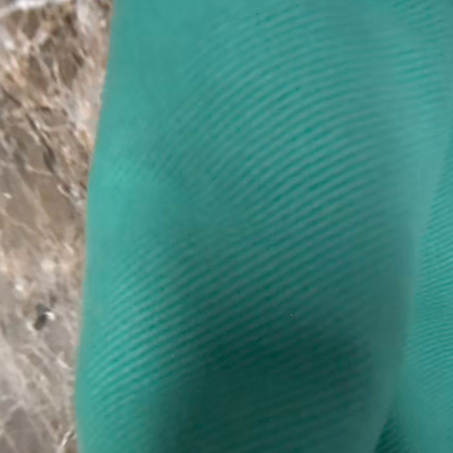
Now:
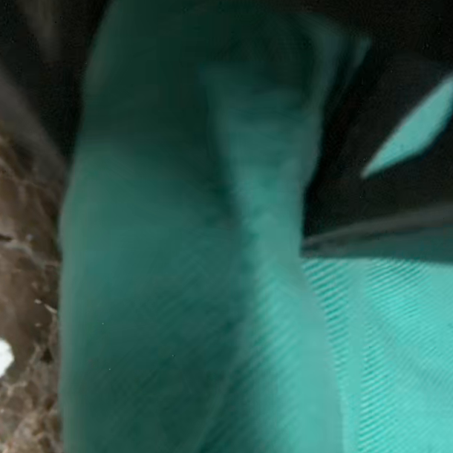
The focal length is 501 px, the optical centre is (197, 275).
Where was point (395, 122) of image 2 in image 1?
moved
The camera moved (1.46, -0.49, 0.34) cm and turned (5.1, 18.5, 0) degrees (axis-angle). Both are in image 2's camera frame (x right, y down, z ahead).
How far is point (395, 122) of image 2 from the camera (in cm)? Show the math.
Same point in image 1: it moved, so can't triangulate
Estimated depth ≈ 8.6 cm
